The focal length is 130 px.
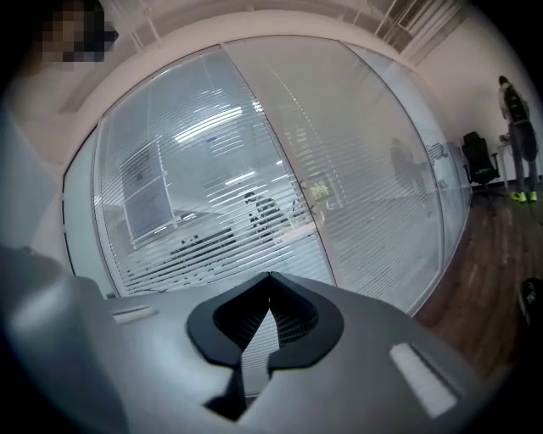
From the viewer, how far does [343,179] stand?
0.42 meters

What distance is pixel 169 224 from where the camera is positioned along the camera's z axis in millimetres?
380

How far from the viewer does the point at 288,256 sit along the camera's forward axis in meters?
0.41

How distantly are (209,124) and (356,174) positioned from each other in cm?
58.5

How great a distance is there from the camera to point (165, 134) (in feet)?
1.24

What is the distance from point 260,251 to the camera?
0.40 m

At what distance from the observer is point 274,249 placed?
40.3cm

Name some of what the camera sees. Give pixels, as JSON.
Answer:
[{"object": "office chair", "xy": [477, 157]}, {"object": "person", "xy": [515, 110]}]

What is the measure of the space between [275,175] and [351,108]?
502 mm

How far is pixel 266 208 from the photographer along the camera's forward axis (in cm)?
40.3

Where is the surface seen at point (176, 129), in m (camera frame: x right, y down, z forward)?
(-0.374, -0.333, 0.382)

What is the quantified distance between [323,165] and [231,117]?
381 mm

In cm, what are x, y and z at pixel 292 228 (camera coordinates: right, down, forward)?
(6.6, 4.8, 40.8)

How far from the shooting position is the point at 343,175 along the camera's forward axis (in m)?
0.42

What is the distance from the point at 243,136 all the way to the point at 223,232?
1.100ft
